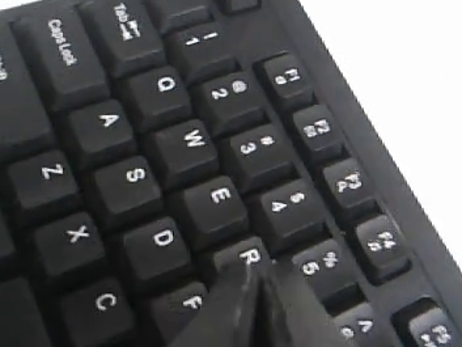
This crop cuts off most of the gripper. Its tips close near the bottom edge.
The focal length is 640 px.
Prompt: In the wrist camera image, what side-to-side and up-down translation aligns the tool tip with the keyboard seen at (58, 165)?
[A] 5.1 centimetres right and 1.4 centimetres up
[B] 5.1 centimetres left and 1.4 centimetres up
Response: [B]

Prompt: How far is the keyboard in front of your fingers, counting only the direction they point?
[A] 3.8 centimetres
[B] 5.8 centimetres
Response: [B]

